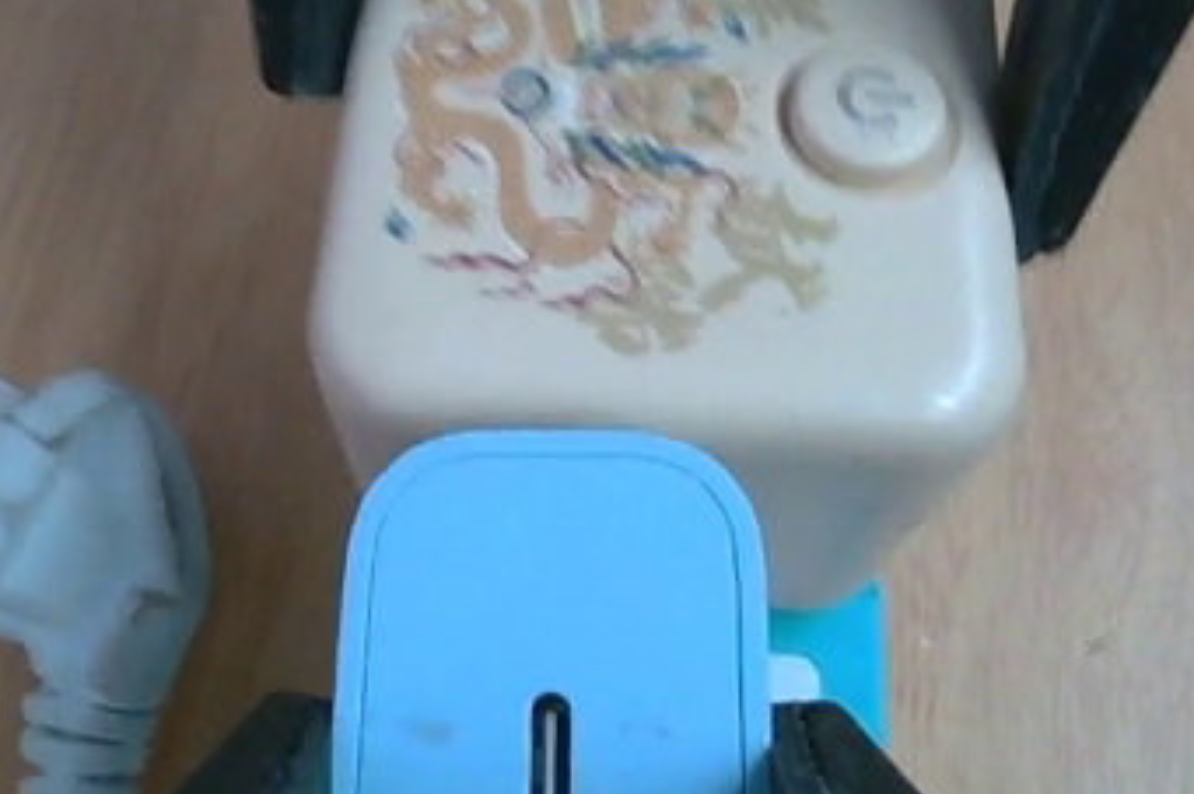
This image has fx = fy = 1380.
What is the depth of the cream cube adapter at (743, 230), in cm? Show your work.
Actual size ≈ 5.5 cm
Endpoints: (337, 168), (1016, 273)
Size in pixels = √((1016 − 337)² + (273 − 168)²) = 687 px
Distance = focal length × actual size / size in pixels = 1380 × 5.5 / 687 = 11.0 cm
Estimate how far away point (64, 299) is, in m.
0.207
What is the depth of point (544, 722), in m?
0.086
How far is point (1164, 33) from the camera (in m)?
0.102
